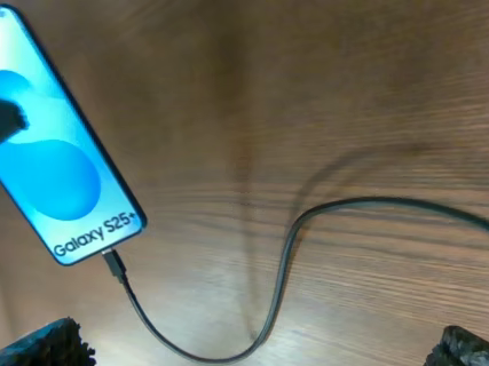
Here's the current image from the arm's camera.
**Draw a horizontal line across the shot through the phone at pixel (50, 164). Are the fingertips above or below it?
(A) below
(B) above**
(A)

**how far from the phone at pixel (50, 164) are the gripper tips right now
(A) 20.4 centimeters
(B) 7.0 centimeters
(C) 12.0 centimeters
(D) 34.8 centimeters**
(A)

